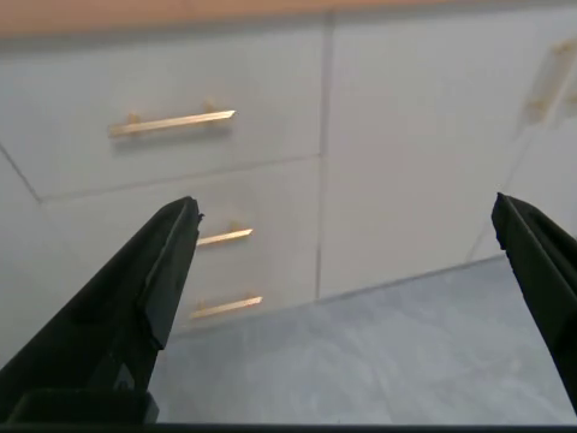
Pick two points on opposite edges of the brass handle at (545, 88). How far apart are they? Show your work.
True size: about 13.8 cm
Endpoints: (530, 120), (571, 38)
Size in the image = sqrt((571 - 530)^2 + (120 - 38)^2) = 92 px
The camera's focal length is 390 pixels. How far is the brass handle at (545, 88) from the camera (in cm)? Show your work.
Depth = focal length * true size / size in the image = 390 * 13.8 / 92 = 58.5 cm
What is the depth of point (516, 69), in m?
0.57
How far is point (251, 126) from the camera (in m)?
0.53
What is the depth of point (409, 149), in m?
0.64
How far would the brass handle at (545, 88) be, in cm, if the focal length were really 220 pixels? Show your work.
Depth = focal length * true size / size in the image = 220 * 13.8 / 92 = 33.0 cm
